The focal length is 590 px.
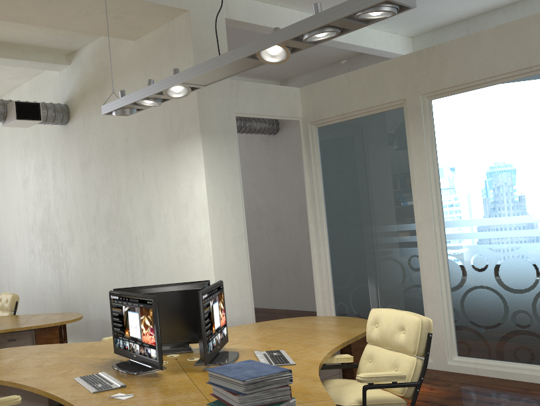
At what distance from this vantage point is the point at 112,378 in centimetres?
386

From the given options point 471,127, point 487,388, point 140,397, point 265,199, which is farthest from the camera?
point 265,199

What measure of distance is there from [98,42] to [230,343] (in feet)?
15.7

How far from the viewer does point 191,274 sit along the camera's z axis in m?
6.67

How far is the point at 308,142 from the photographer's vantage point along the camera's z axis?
7.77 m

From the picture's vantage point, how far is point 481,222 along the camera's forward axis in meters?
6.52

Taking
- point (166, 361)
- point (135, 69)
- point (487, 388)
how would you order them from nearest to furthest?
point (166, 361) < point (487, 388) < point (135, 69)

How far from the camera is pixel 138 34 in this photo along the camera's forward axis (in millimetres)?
7010

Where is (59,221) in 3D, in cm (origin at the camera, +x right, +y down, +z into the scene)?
(-322, 28, 869)

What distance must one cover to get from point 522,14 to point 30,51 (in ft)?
22.3

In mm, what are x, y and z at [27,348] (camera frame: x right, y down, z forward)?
(-2252, 1372, 5188)

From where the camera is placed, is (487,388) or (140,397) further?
(487,388)

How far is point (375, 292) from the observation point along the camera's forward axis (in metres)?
7.32

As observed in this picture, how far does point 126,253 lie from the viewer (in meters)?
7.51

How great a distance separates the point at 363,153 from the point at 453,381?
8.78 ft

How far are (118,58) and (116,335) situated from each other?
425 cm

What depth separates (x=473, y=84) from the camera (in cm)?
647

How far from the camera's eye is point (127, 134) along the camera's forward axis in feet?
24.2

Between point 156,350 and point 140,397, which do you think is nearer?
point 140,397

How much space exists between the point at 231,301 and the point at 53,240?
3.75 m

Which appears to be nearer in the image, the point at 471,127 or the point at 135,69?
the point at 471,127

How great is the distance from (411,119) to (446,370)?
2692 mm

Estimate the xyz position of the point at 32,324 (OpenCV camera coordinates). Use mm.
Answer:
(-2852, 1483, 6737)
